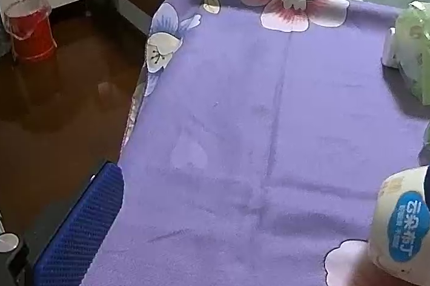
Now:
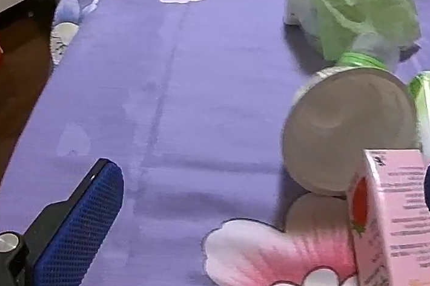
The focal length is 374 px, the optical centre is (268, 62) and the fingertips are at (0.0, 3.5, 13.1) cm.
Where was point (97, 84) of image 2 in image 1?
[209, 101]
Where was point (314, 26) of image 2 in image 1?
[415, 72]
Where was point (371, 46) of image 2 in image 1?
out of view
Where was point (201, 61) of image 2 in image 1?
[310, 91]
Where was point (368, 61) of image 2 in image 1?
out of view
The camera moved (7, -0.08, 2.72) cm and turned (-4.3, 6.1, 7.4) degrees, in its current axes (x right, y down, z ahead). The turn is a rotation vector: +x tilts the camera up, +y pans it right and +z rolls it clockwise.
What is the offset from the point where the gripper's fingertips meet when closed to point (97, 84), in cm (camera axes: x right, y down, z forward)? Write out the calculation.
Match in image 1: (209, 101)
Lens distortion: too large to triangulate
Depth by eye ≈ 32.6 cm
Right of the camera ≈ -16.2 cm
Down from the camera ≈ 2.2 cm
From the fingertips = (right, down, depth) - fingertips = (-16.2, 2.2, 32.6) - (0.0, 3.5, 13.1) = (-16.2, -1.3, 19.5) cm
Between the fingers? no
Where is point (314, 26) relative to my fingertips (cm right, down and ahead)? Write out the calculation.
Match in image 1: (415, 72)
Lens distortion: too large to triangulate
Depth by eye ≈ 36.4 cm
Right of the camera = (x - centre x) × depth / focal length = (314 - 268) × 36.4 / 374 = 4.5 cm
Down from the camera = (y - centre y) × depth / focal length = (26 - 62) × 36.4 / 374 = -3.5 cm
From the fingertips = (right, down, depth) - fingertips = (4.5, -3.5, 36.4) - (0.0, 3.5, 13.1) = (4.5, -7.0, 23.3) cm
Between the fingers? no
